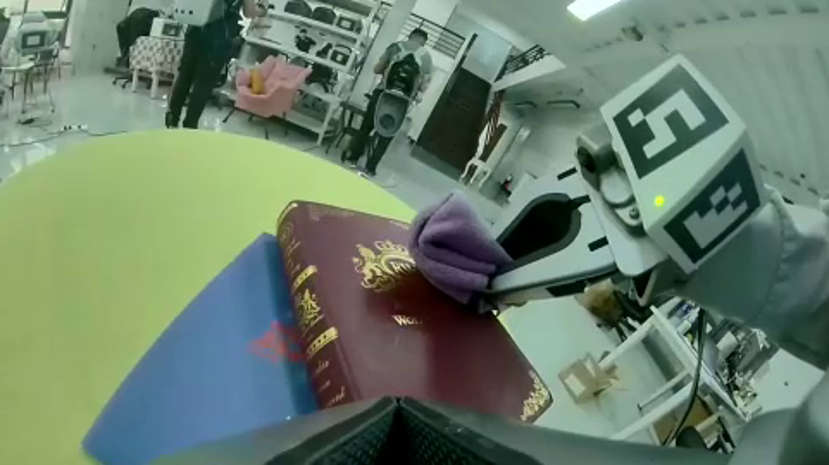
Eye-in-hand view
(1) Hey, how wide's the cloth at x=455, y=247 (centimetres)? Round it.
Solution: 6
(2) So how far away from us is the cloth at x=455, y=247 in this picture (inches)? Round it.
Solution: 7
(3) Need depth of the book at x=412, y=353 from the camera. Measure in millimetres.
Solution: 153
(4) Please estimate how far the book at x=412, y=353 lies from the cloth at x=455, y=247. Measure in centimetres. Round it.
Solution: 8
